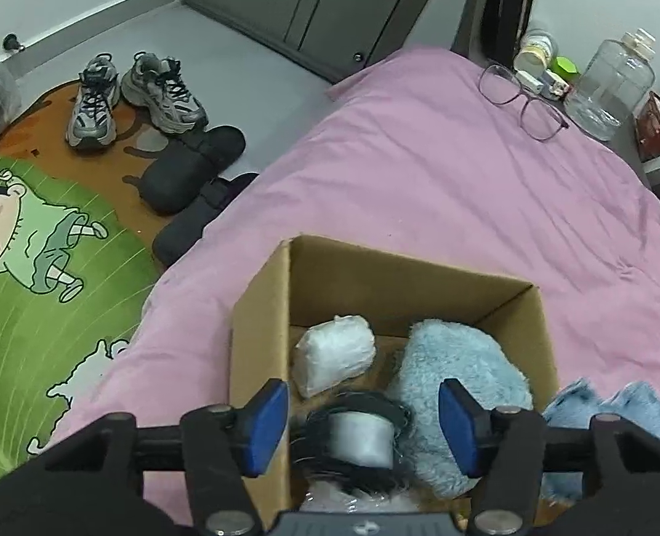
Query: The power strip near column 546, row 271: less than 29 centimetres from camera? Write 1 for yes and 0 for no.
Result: No power strip in view, so I can't say.
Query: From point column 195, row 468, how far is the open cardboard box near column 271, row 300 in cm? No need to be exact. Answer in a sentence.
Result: As the crow flies, point column 195, row 468 to the open cardboard box near column 271, row 300 is 12 centimetres.
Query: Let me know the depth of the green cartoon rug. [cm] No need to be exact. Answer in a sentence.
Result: The range from the camera to the green cartoon rug is 66 centimetres.
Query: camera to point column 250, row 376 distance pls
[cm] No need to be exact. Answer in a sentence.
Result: By my estimate, point column 250, row 376 is 20 centimetres from the camera.
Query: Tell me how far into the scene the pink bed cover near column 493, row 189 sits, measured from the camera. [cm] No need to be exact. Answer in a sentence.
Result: The pink bed cover near column 493, row 189 appears at a camera distance of 45 centimetres.
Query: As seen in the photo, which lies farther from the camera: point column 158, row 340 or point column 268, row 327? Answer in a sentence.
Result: Of point column 158, row 340 and point column 268, row 327, the one farther from the camera is point column 158, row 340.
